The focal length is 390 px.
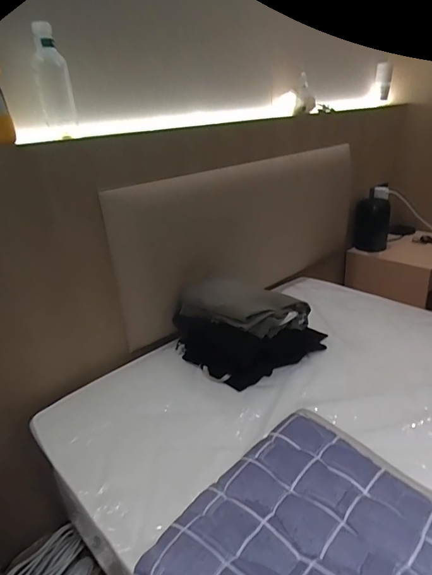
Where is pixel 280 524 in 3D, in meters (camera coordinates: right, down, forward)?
(0.097, 0.358, 0.581)

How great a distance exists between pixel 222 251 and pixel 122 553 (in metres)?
1.01

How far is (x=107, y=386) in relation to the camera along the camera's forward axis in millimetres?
1070

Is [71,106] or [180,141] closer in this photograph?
[71,106]

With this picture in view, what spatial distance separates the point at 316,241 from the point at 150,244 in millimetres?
765

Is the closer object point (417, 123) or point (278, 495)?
point (278, 495)

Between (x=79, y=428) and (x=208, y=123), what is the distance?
3.346ft

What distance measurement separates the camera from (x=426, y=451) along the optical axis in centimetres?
78.5

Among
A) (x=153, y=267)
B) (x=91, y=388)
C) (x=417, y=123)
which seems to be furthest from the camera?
(x=417, y=123)

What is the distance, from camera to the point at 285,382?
1.00 m

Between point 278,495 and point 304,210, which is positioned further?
point 304,210

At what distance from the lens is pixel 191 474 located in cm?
78.6

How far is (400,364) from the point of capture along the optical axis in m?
1.02

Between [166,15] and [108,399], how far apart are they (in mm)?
1135

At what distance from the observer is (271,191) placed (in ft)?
4.95

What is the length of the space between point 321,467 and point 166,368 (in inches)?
21.80

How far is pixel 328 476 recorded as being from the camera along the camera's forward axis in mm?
654

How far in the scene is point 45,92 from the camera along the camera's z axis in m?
0.96

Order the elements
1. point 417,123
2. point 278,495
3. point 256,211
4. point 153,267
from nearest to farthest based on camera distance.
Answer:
1. point 278,495
2. point 153,267
3. point 256,211
4. point 417,123

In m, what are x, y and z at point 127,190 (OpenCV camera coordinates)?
(-0.252, -0.278, 1.103)

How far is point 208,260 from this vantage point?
4.658 feet

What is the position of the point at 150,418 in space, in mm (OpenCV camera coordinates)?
(-162, 327, 957)

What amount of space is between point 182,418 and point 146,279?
460 millimetres
